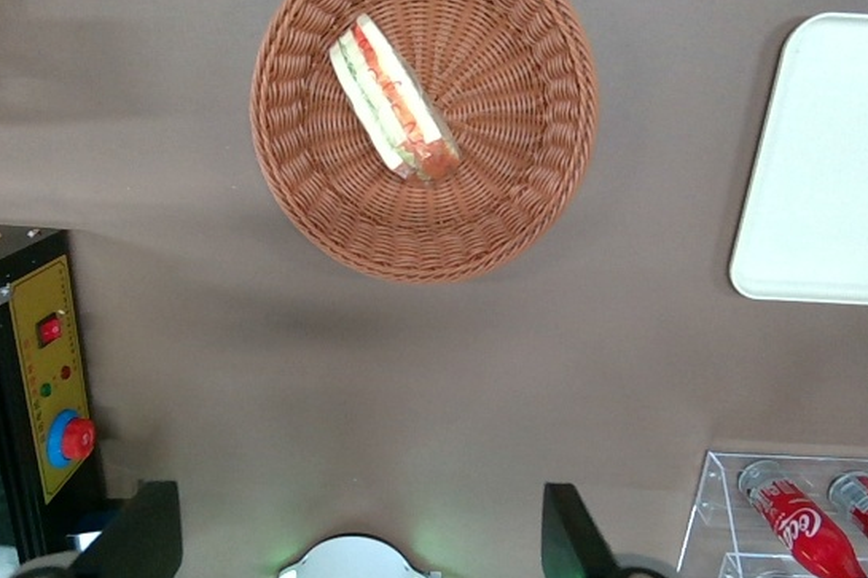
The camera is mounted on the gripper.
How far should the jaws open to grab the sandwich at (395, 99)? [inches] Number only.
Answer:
2.1
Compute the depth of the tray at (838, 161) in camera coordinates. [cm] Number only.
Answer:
58.2
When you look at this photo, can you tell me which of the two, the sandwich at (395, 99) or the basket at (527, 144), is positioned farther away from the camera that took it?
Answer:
basket
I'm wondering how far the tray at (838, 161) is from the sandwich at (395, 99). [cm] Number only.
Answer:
43.2
